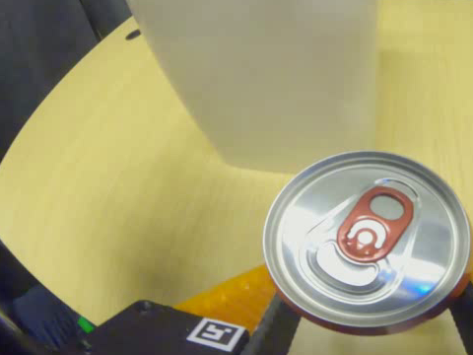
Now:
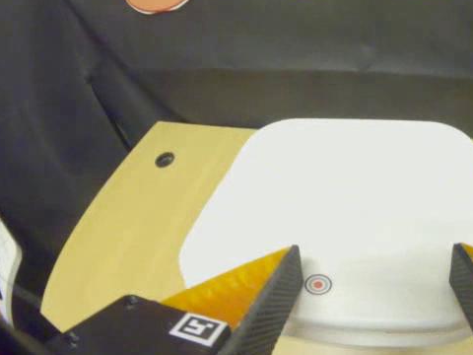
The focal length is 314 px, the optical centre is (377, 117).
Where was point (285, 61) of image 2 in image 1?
out of view
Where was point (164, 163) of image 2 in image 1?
[129, 38]
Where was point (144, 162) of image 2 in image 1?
[111, 42]
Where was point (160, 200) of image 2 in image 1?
[124, 62]
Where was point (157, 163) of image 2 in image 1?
[123, 39]
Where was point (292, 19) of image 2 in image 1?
out of view
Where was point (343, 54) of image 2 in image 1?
out of view
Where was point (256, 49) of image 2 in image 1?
out of view
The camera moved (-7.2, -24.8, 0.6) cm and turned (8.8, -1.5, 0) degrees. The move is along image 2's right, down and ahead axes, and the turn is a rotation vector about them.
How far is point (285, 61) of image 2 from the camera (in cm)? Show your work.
Match in image 1: out of view, so can't triangulate
Estimated depth: about 59.8 cm
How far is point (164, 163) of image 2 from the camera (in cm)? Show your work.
Match in image 1: (129, 38)
Lens distortion: too large to triangulate
Estimated depth: about 60.2 cm
